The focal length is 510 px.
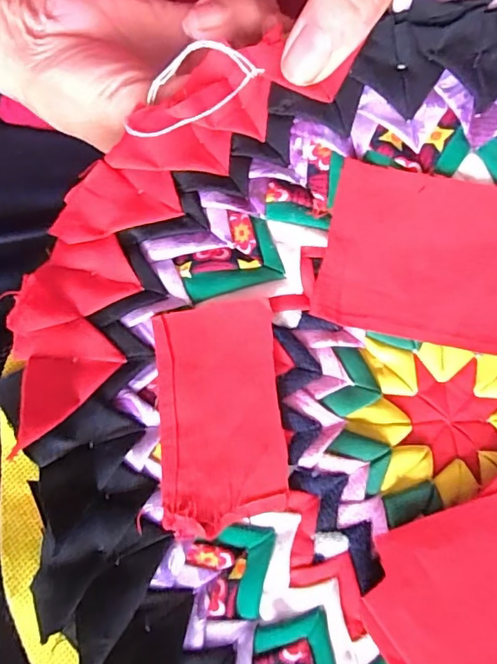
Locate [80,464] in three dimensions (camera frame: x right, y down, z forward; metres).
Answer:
(-0.054, 0.043, 0.166)

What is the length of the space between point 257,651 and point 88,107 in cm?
20.3

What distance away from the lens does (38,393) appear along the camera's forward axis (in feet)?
0.532

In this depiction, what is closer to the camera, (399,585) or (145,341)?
(399,585)

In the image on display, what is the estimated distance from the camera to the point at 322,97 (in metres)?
0.173

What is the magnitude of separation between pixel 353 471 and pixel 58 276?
11.9 cm

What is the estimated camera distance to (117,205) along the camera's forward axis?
0.185 meters

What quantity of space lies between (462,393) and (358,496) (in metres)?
0.050

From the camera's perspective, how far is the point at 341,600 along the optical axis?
0.521 ft

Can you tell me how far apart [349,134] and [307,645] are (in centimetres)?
16.3

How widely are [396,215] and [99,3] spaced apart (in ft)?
0.517

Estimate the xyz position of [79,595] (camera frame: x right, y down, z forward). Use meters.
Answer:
(-0.050, 0.078, 0.154)

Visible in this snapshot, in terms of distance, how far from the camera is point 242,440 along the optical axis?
166 mm

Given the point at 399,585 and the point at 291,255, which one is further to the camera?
the point at 291,255

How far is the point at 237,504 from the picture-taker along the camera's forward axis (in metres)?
0.161

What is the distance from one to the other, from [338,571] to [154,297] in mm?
106

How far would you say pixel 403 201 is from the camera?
17.2cm

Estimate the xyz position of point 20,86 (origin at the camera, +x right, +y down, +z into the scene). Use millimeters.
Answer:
(-99, -107, 217)

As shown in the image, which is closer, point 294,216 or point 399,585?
point 399,585

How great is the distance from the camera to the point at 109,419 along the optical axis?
16.7 cm

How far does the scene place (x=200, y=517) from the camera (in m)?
0.160
